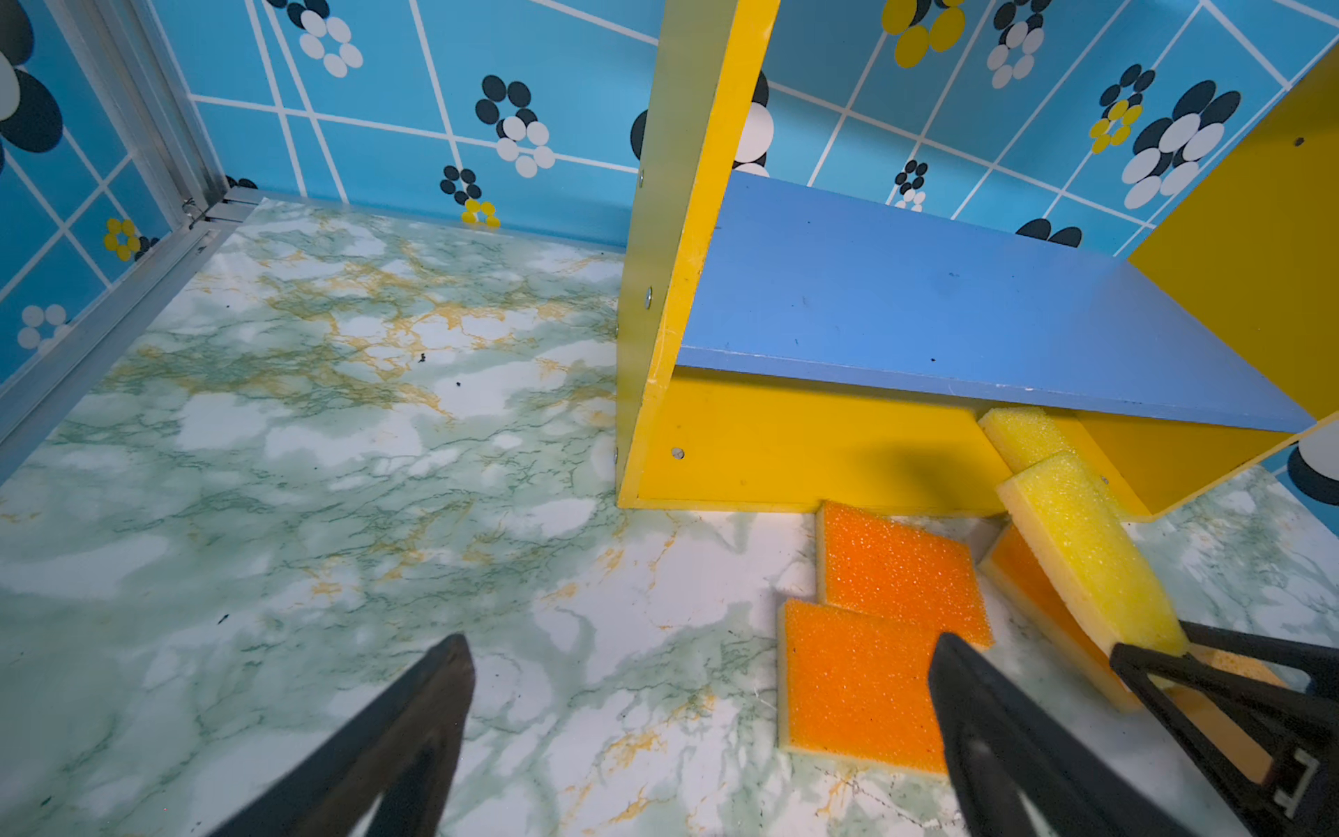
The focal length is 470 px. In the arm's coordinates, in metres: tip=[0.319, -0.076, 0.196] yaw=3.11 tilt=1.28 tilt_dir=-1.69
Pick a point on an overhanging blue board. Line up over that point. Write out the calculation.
Overhanging blue board: at (844, 289)
Going straight down, the gripper lands at: (588, 802)
Offset right in the image ≈ 0.110 m
Offset up in the image ≈ 0.224 m
Image right, in the arm's axes = (cos(yaw), sin(yaw)) = (cos(3.11), sin(3.11)) = (-1.000, 0.032)
Image up, in the arm's axes = (-sin(yaw), cos(yaw)) = (-0.032, -1.000)
Move = offset right × image right + offset up × image up = 0.110 × (-1.000, 0.032) + 0.224 × (-0.032, -1.000) = (-0.117, -0.220) m
New position = tip + move = (0.319, -0.076) + (-0.117, -0.220) = (0.202, -0.296) m
Length of the move = √((-0.117)² + (-0.220)²) = 0.249 m
Already lined up (within 0.02 m)? 0.249 ≥ 0.02, so no
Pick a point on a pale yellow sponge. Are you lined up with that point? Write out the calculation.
Pale yellow sponge: at (1104, 579)
Going straight down, the gripper lands at: (588, 802)
Offset right in the image ≈ 0.263 m
Offset up in the image ≈ 0.086 m
Image right, in the arm's axes = (cos(yaw), sin(yaw)) = (cos(3.11), sin(3.11)) = (-1.000, 0.032)
Image up, in the arm's axes = (-sin(yaw), cos(yaw)) = (-0.032, -1.000)
Move = offset right × image right + offset up × image up = 0.263 × (-1.000, 0.032) + 0.086 × (-0.032, -1.000) = (-0.266, -0.078) m
New position = tip + move = (0.319, -0.076) + (-0.266, -0.078) = (0.053, -0.154) m
Length of the move = √((-0.266)² + (-0.078)²) = 0.277 m
Lined up (within 0.02 m)? 0.277 ≥ 0.02, so no
